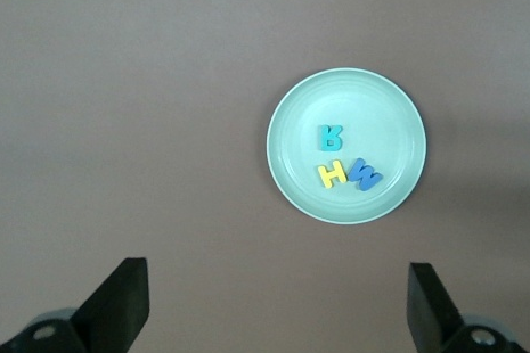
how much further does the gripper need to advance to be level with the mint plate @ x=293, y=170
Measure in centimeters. 41.4cm
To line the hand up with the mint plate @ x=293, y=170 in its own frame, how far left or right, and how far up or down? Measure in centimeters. left 0.8cm and down 4.3cm
